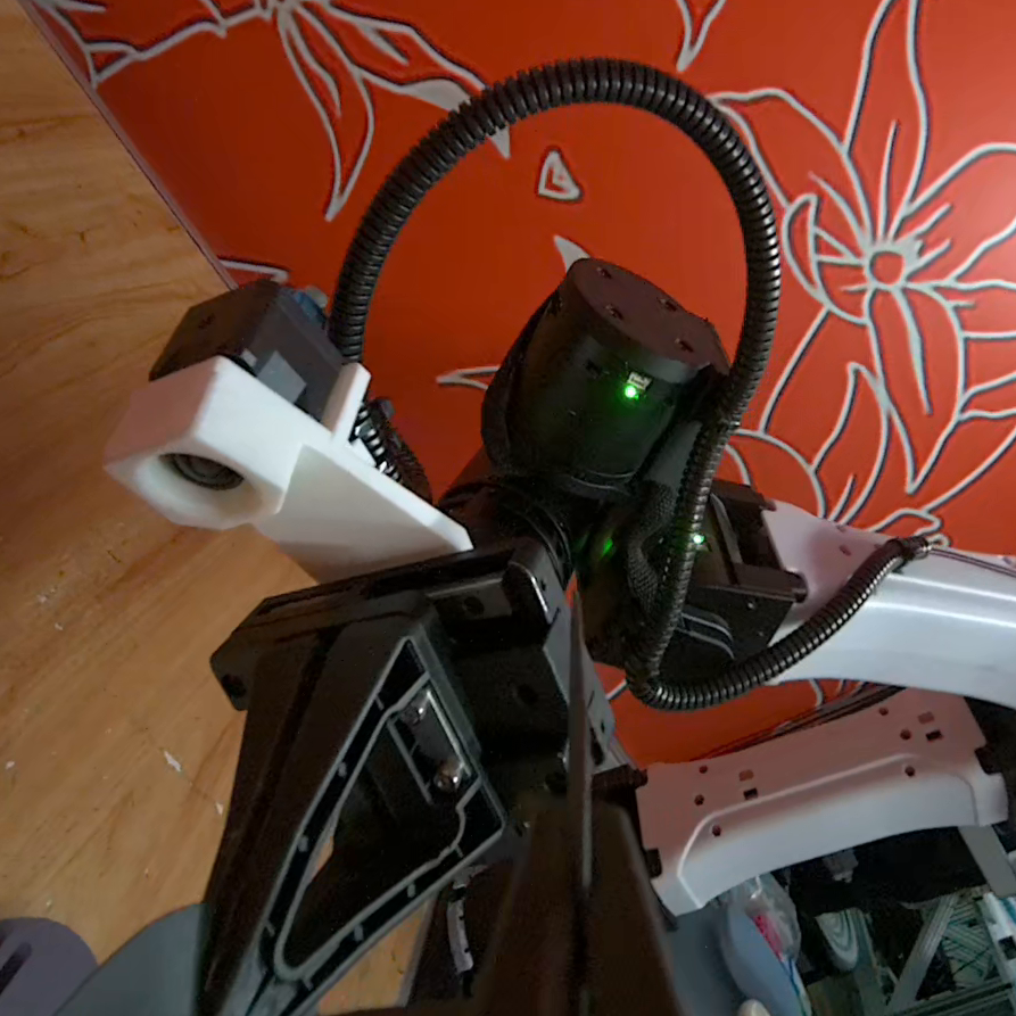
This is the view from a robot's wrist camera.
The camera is 0.34 metres above the tabletop.
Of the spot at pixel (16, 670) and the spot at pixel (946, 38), the spot at pixel (16, 670) is lower.
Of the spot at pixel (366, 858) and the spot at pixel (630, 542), the spot at pixel (366, 858) is lower.
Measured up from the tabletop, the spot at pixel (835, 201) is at 0.43 metres.
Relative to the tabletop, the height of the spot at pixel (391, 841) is 0.20 metres.
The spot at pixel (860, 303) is 0.42 metres above the tabletop.
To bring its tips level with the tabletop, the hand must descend 0.29 metres.
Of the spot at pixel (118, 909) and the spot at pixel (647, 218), the spot at pixel (118, 909) is lower.
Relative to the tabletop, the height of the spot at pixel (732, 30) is 0.42 metres.
